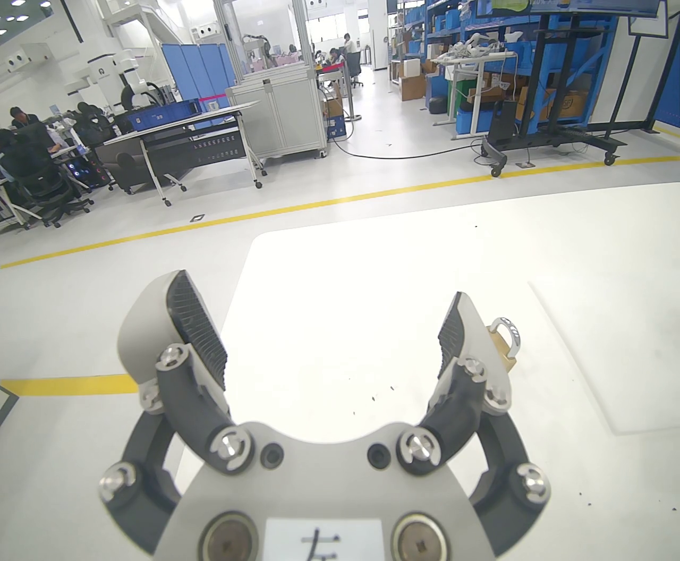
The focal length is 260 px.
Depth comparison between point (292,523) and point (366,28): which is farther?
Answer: point (366,28)
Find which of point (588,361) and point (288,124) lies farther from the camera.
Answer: point (288,124)
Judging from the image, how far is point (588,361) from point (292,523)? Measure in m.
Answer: 0.4 m
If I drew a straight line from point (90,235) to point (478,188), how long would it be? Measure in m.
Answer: 3.9 m
